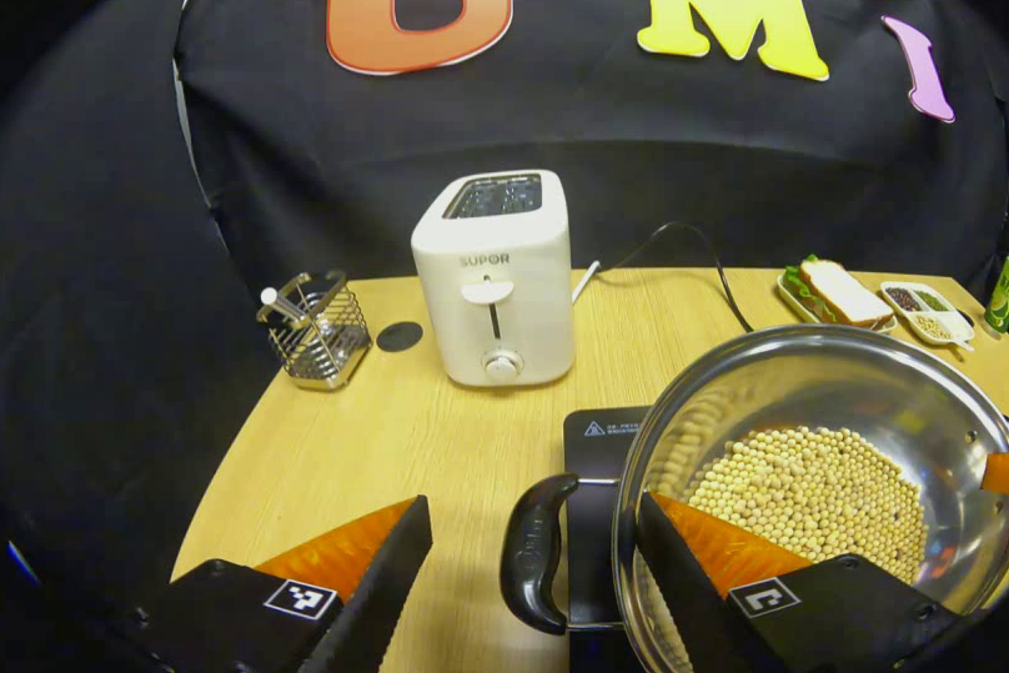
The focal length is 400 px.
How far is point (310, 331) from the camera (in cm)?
29.6
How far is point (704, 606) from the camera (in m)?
0.072
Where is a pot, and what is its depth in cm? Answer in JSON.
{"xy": [824, 376], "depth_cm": 19.3}
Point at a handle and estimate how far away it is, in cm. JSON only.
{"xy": [530, 588], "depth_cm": 10.8}
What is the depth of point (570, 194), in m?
0.501
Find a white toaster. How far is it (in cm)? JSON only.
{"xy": [491, 251], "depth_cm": 24.4}
